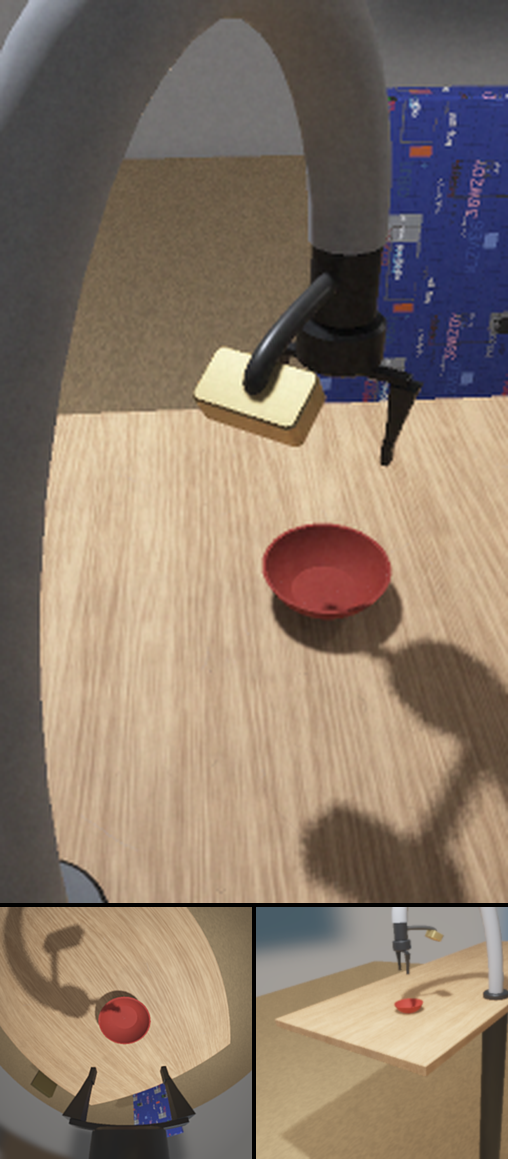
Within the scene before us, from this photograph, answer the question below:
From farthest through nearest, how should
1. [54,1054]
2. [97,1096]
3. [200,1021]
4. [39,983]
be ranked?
1. [97,1096]
2. [54,1054]
3. [200,1021]
4. [39,983]

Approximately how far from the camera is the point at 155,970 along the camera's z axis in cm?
19.3

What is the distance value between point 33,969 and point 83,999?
0.515ft

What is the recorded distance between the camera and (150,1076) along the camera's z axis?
348 millimetres

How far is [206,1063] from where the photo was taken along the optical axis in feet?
5.51

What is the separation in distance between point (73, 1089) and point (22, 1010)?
1.185 ft

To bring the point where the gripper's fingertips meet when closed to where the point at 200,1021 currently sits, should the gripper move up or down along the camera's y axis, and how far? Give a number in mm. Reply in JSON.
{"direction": "up", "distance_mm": 73}

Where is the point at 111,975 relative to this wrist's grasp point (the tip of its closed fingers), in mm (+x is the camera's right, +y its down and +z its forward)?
(-32, -154, 70)

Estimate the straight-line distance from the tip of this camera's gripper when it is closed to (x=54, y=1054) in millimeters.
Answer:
290

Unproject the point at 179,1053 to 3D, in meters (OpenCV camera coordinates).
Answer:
(0.153, 0.057, 0.298)

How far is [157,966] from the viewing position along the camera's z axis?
18.9 centimetres

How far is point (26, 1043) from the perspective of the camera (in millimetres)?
285

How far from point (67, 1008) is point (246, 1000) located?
228.6 centimetres

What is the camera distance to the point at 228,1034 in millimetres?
267

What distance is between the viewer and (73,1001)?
0.736ft

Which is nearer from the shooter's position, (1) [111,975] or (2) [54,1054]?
(1) [111,975]

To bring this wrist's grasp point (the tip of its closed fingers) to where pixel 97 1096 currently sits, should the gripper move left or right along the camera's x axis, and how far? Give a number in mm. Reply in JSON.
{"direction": "left", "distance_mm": 123}

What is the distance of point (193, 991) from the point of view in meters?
0.21

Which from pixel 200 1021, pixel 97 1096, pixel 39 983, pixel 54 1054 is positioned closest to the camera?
pixel 39 983

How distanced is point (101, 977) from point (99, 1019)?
0.08m

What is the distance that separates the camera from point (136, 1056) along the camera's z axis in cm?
30.1

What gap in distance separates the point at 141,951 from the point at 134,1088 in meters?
0.42

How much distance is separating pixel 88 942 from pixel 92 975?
7.0 centimetres

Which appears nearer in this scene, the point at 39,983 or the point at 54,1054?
the point at 39,983

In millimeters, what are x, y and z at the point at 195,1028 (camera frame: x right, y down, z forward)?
(180, -11, 258)

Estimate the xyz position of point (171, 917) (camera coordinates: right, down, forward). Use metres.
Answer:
(0.091, -0.231, 0.128)
